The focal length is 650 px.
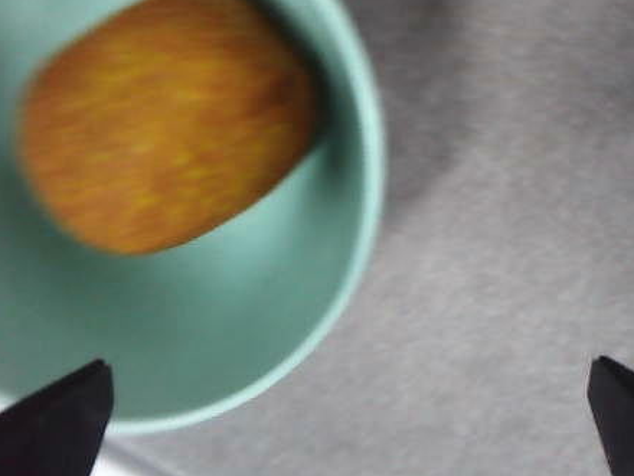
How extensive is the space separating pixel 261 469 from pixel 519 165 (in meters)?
0.131

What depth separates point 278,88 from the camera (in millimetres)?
145

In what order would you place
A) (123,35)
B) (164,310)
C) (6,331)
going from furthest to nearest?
(164,310) → (6,331) → (123,35)

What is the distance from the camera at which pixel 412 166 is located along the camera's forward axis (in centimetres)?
18.4

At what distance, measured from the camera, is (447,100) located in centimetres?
17.7

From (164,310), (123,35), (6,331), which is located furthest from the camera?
(164,310)

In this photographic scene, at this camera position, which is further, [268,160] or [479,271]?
[479,271]

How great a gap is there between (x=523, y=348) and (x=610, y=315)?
0.089 feet

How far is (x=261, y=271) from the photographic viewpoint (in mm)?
191

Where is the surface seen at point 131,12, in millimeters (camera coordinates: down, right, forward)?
(-50, -41, 145)

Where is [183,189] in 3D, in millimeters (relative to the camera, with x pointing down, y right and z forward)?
(-11, -30, 147)

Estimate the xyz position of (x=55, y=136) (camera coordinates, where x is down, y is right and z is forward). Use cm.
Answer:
(-2.3, -5.9, 15.0)

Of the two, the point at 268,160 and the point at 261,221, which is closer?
the point at 268,160

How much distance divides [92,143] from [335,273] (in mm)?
61

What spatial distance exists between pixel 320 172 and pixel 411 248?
0.117 feet

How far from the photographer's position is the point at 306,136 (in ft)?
0.517

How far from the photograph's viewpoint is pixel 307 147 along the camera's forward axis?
0.538 feet

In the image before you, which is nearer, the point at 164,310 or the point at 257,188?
the point at 257,188

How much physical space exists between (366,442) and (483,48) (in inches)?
5.06

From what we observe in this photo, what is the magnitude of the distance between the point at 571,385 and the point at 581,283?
34mm

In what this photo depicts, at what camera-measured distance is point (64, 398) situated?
108 mm

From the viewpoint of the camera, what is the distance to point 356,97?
0.417 feet

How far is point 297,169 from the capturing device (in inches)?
7.42
